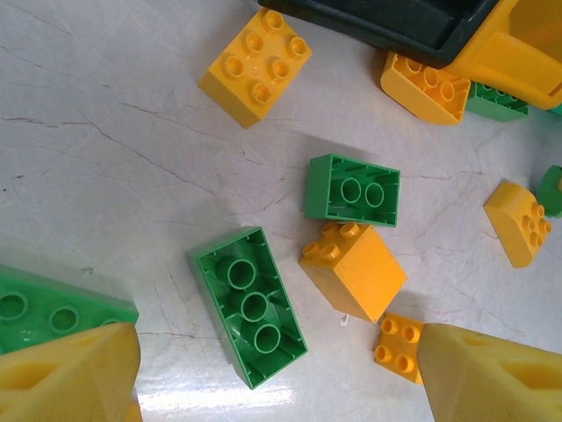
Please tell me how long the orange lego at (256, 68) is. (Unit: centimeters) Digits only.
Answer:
5.0
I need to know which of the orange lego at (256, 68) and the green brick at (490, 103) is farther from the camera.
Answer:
green brick
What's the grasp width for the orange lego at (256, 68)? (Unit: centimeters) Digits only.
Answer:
3.1
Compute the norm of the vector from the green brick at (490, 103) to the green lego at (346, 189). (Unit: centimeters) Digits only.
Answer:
13.4
